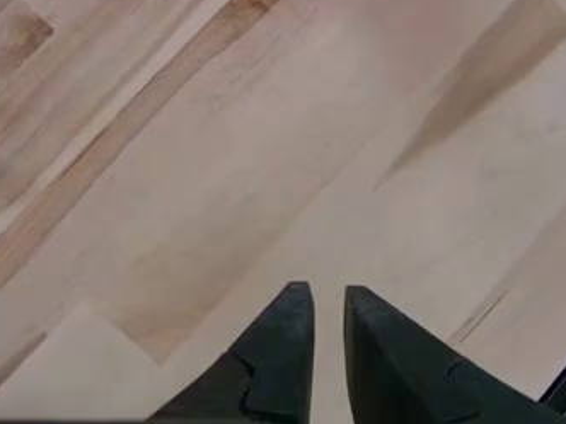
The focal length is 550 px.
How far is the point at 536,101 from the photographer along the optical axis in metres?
0.259

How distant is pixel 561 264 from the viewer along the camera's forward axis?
0.257 m

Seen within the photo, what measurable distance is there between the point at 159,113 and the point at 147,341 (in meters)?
0.099

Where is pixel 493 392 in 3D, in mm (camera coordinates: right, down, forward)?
(25, 22, 65)

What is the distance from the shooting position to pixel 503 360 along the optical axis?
0.253m

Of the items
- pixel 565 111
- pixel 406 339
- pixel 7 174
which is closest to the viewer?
pixel 406 339

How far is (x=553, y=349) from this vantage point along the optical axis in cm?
25.5

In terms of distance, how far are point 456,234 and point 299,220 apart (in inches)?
2.87

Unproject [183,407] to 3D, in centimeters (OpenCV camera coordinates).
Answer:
(-1.1, 2.2, 6.0)

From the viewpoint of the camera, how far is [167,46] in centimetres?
24.4

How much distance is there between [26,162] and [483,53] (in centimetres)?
21.1

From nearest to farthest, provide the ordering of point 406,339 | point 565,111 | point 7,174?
point 406,339 < point 7,174 < point 565,111

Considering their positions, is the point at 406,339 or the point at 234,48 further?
the point at 234,48

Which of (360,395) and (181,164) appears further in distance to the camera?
(181,164)

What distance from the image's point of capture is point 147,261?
23.9 centimetres

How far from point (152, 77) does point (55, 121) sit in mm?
46

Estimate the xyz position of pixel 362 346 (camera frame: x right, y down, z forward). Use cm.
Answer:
(1.3, 2.3, 9.2)

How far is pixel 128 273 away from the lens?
0.781 feet

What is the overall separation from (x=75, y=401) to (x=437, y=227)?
17.6cm

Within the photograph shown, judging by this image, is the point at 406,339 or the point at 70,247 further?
the point at 70,247

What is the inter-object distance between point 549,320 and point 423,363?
0.700ft

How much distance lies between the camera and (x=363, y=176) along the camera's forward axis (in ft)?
0.820

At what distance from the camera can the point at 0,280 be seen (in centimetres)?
23.3
